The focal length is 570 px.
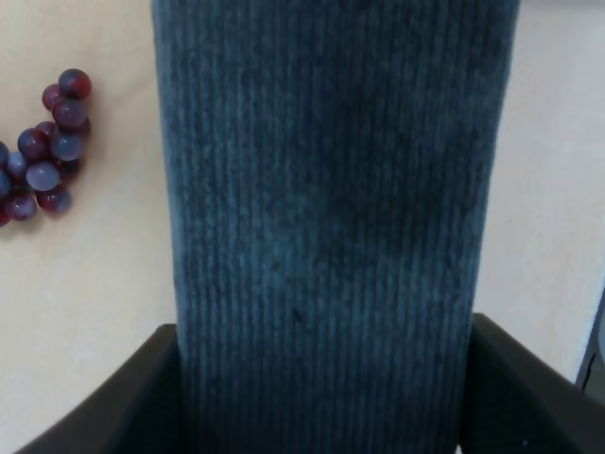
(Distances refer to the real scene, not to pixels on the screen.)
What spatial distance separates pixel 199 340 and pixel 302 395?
22 mm

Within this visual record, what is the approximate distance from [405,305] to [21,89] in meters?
0.359

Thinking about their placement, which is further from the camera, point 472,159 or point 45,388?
point 45,388

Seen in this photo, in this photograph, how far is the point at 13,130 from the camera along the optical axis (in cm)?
38.4

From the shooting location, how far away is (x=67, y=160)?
35.0cm

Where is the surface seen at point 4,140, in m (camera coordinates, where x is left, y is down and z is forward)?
(0.200, -0.058, 0.386)

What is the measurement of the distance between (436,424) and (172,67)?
3.08 inches

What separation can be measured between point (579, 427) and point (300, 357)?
0.047 metres

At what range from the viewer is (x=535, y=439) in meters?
0.081

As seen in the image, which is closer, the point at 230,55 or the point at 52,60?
the point at 230,55

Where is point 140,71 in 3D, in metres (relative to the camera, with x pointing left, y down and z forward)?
(0.103, -0.098, 0.362)

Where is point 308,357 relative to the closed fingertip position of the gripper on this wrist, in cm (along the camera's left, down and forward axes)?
(0.3, -0.4, -1.5)

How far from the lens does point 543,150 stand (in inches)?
12.76

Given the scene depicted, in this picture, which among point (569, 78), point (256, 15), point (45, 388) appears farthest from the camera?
point (45, 388)

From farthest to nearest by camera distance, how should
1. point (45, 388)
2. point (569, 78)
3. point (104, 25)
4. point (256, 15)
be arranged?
point (45, 388) → point (104, 25) → point (569, 78) → point (256, 15)

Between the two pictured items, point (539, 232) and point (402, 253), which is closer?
point (402, 253)

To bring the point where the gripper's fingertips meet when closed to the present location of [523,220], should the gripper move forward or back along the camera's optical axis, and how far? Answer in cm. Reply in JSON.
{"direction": "forward", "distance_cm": 21.2}

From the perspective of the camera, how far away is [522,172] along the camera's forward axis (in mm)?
328

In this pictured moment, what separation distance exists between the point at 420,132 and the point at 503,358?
0.040 meters

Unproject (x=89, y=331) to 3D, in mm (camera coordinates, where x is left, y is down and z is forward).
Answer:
(147, 71, 397)

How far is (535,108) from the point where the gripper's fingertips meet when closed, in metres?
0.255

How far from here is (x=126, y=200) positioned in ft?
1.237

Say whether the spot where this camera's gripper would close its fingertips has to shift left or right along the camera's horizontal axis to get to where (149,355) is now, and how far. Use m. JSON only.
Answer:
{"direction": "left", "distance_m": 0.031}

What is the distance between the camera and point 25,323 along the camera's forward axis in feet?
1.331

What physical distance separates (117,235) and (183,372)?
29.5 centimetres

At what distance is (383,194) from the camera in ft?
0.312

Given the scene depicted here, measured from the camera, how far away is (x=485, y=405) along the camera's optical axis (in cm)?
10.0
